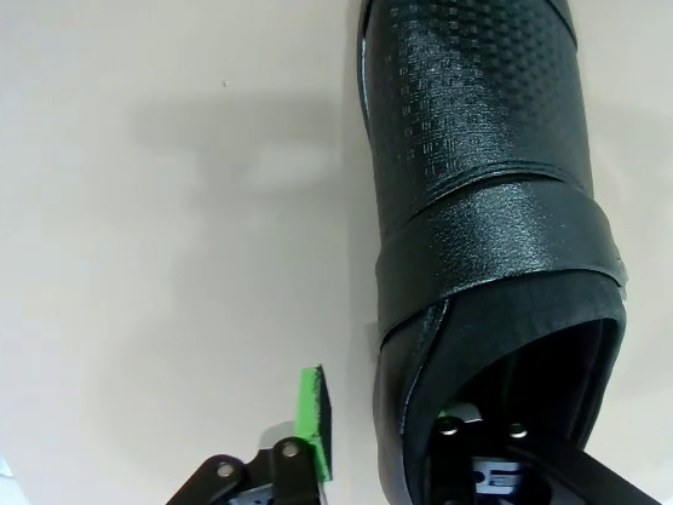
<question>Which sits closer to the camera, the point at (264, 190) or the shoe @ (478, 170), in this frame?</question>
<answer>shoe @ (478, 170)</answer>
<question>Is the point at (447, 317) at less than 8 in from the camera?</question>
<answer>yes</answer>
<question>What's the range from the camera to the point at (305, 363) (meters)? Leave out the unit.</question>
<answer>0.191</answer>
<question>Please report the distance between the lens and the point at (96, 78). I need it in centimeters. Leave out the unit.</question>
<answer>14.4</answer>
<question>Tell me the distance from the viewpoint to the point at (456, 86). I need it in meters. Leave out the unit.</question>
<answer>0.113</answer>
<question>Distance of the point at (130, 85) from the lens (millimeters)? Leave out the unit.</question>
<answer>147</answer>
